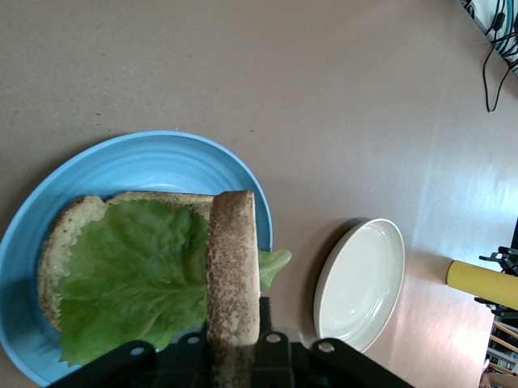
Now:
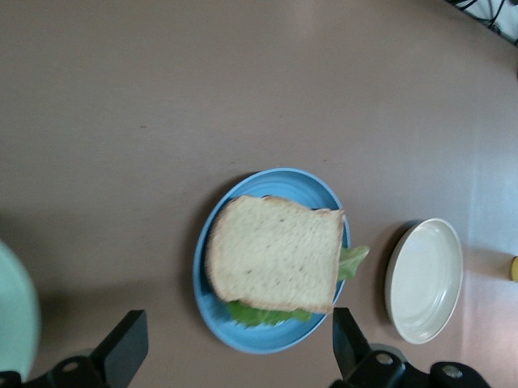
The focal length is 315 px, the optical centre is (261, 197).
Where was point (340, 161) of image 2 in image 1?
[273, 134]
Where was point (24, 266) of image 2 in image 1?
out of view
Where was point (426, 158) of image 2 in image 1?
[381, 146]
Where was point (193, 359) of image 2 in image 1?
out of view
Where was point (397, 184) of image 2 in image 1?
[344, 173]
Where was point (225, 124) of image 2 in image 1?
[86, 48]
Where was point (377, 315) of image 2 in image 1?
[302, 328]
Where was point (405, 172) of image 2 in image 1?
[354, 159]
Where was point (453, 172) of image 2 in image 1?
[407, 166]
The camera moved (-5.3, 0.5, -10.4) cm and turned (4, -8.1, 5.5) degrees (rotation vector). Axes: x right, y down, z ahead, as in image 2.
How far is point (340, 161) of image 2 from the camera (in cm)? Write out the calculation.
Same point in image 1: (273, 134)
Lens distortion: small
With the camera's turn undone = (273, 134) rotated by (-4, 8.1, -5.5) degrees = (313, 153)
Parallax in x = 313 - 340 = -27 px
Pixels from centre = 313 - 261 = 52 px
Depth = (focal length × move right - pixels from centre × move ahead) / parallax = (315 × (-5.3) - 52 × (-10.4)) / (-27) = (-1669.5 - (-540.8)) / (-27) = -1128.7 / (-27) = 41.8 cm
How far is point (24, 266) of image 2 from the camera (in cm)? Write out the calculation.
Same point in image 1: out of view, so can't triangulate
Depth ≈ 23.8 cm
